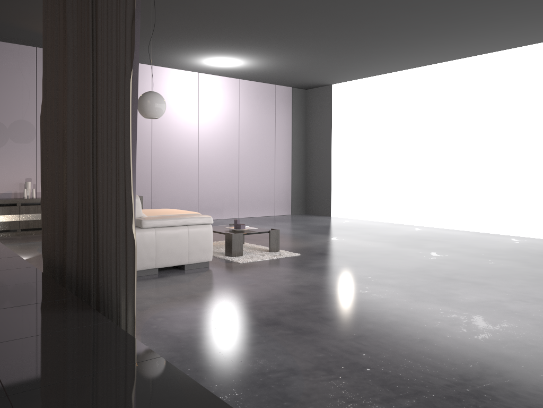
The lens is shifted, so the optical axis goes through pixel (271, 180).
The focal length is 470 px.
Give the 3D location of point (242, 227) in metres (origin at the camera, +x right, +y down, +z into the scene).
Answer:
(-0.36, 0.57, 5.77)

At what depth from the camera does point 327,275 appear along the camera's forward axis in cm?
448

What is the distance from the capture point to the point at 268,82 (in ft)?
34.2

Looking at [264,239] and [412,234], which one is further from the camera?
[412,234]

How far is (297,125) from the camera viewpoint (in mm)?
11211

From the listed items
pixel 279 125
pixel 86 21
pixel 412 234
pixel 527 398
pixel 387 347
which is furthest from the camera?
pixel 279 125

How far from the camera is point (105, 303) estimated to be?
2.60 meters

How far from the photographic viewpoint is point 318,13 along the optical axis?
595 cm

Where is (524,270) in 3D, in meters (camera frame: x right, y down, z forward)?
(2.60, 0.92, 4.82)

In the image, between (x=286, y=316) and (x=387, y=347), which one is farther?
(x=286, y=316)

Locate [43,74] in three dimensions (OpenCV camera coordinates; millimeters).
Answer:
(-1793, -832, 3688)

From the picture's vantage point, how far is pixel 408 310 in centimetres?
336

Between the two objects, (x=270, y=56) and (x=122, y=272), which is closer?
(x=122, y=272)

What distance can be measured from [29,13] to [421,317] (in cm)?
587

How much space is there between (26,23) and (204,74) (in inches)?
147

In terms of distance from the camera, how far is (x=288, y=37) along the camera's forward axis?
7.03 meters

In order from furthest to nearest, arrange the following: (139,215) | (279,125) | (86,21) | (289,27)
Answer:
(279,125), (289,27), (139,215), (86,21)

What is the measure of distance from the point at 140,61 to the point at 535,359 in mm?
7815

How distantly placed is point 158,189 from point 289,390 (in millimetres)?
7293

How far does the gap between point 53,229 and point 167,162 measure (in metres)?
5.70

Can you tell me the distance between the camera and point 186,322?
3.07 meters

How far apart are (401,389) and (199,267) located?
9.80 feet

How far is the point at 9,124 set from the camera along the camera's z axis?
742cm
